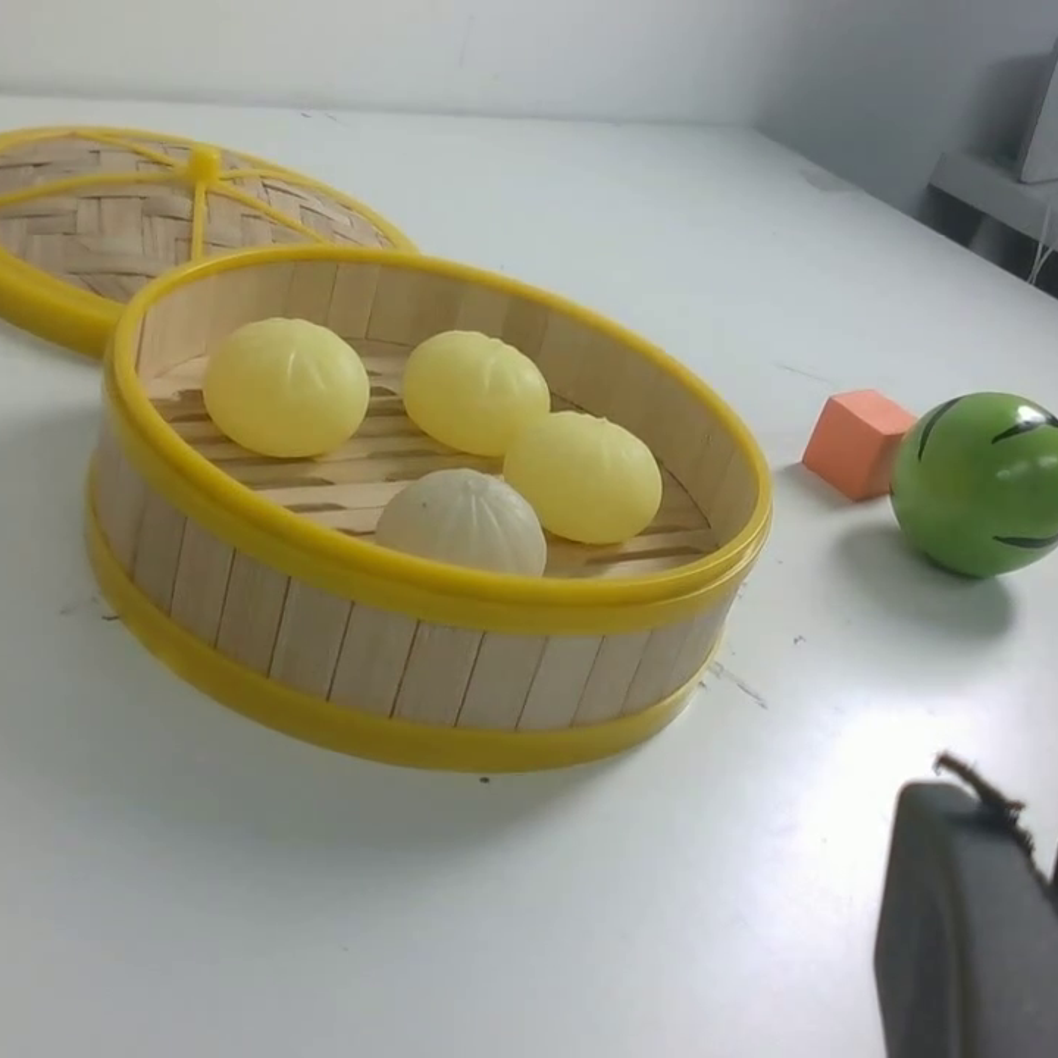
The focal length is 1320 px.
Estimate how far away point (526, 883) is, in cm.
35.9
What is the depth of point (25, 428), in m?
0.469
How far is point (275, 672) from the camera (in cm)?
37.4
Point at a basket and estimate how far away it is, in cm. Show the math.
Position in the image: (406, 659)
Endpoints: (103, 423), (729, 602)
Span in the image = √((729 - 103)² + (602 - 423)²) = 651 px
True span ≈ 19.5 cm
Distance from the camera = focal length · true span / span in the image = 1320 · 19.5 / 651 = 39.5 cm
